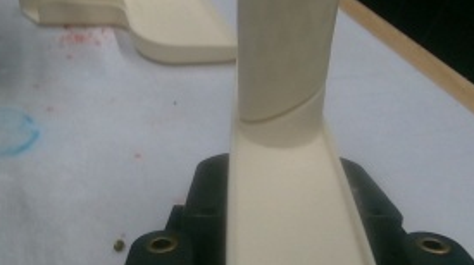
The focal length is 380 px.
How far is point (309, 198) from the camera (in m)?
0.09
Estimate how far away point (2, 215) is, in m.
0.18
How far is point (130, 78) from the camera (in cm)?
28.9
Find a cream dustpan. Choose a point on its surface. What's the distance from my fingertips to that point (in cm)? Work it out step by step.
Where the fingertips would meet: pixel (275, 197), depth ≈ 11.2 cm
Cream dustpan: pixel (159, 6), depth ≈ 38.5 cm
Ahead = object depth − fingertip depth = 38.5 − 11.2 = 27.3 cm
Right of the fingertips ≈ -9.8 cm
Down from the fingertips ≈ -18.1 cm
Distance = √(ahead² + right² + down²) = √(27.3² + (-9.8)² + (-18.1)²) = 34.2 cm
